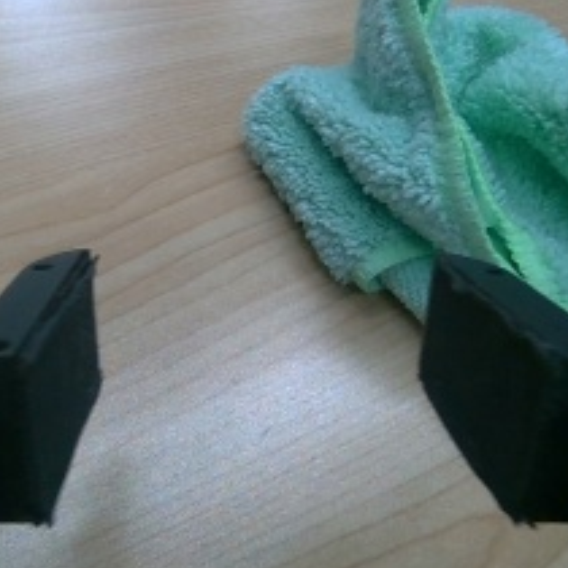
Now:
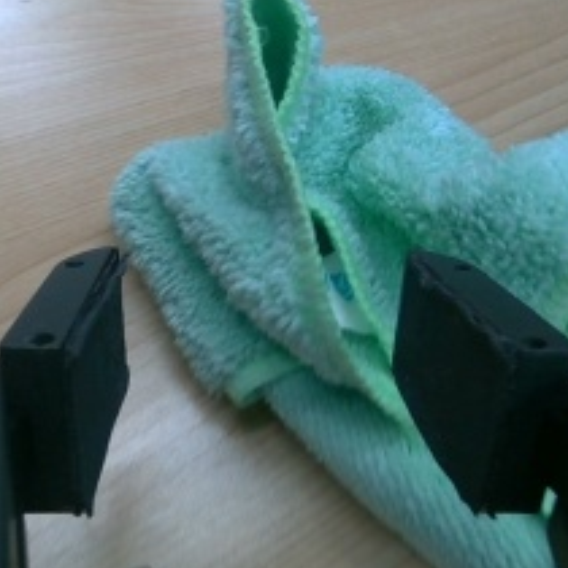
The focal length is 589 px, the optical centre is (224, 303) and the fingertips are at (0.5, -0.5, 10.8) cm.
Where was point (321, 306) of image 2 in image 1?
[461, 183]
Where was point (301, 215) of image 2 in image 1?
[446, 108]
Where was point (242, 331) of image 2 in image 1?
[374, 221]
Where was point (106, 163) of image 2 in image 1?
[233, 93]
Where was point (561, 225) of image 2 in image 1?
out of view
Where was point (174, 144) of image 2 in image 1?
[309, 68]
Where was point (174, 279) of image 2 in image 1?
[309, 180]
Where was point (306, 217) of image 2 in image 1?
[450, 111]
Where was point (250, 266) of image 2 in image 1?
[391, 156]
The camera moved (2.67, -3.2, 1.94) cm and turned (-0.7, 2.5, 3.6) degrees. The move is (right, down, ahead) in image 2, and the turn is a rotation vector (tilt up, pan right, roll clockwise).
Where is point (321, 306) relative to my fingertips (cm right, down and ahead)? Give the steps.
In image 1: (461, 183)
Lens distortion: small
Without the rotation = (461, 183) rotated by (0.7, -2.5, -3.6) degrees = (424, 164)
Shift in y = 164 - 306 = -142 px
Pixels from centre = 164 - 303 = -139 px
Depth = (focal length * move down - pixels from centre * move ahead) / shift = (589 * (-3.2) - (-139) * 1.94) / (-142) = (-1884.8 - (-269.66)) / (-142) = -1615.14 / (-142) = 11.4 cm
Right of the camera = (x - centre x) * depth / focal length = (321 - 224) * 11.4 / 589 = 1.9 cm
Down from the camera = (y - centre y) * depth / focal length = (306 - 303) * 11.4 / 589 = 0.1 cm
From the fingertips = (right, down, depth) - fingertips = (1.9, 0.1, 11.4) - (0.5, -0.5, 10.8) = (1.4, 0.6, 0.6) cm
Between the fingers? yes
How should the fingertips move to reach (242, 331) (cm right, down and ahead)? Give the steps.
In image 1: (374, 221)
Lens distortion: small
Without the rotation = (374, 221) rotated by (0.7, -2.5, -3.6) degrees = (342, 206)
Shift in y = 206 - 331 = -125 px
Pixels from centre = 206 - 303 = -97 px
Depth = (focal length * move down - pixels from centre * move ahead) / shift = (589 * (-3.2) - (-97) * 1.94) / (-125) = (-1884.8 - (-188.18)) / (-125) = -1696.62 / (-125) = 13.6 cm
Right of the camera = (x - centre x) * depth / focal length = (242 - 224) * 13.6 / 589 = 0.4 cm
Down from the camera = (y - centre y) * depth / focal length = (331 - 303) * 13.6 / 589 = 0.6 cm
From the fingertips = (right, down, depth) - fingertips = (0.4, 0.6, 13.6) - (0.5, -0.5, 10.8) = (-0.1, 1.1, 2.8) cm
Between the fingers? no
